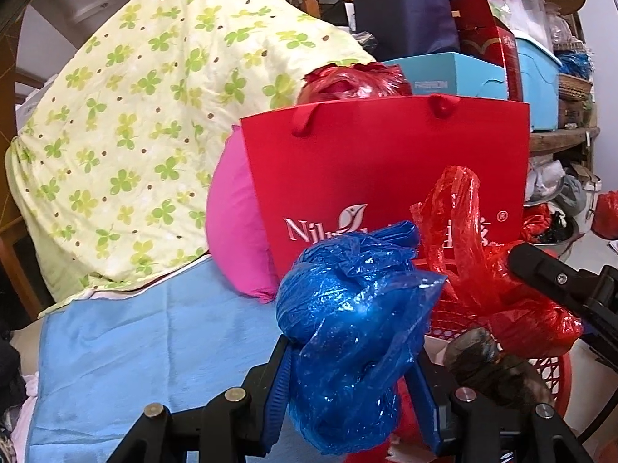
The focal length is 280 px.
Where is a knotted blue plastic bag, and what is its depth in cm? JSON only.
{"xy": [350, 316], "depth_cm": 9.3}
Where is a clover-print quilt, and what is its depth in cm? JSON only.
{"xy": [132, 141], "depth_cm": 72.0}
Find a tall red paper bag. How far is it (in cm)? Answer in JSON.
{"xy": [387, 177], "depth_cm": 26.2}
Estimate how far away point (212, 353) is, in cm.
41.3
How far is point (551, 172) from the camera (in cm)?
88.1
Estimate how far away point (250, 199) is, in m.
0.469
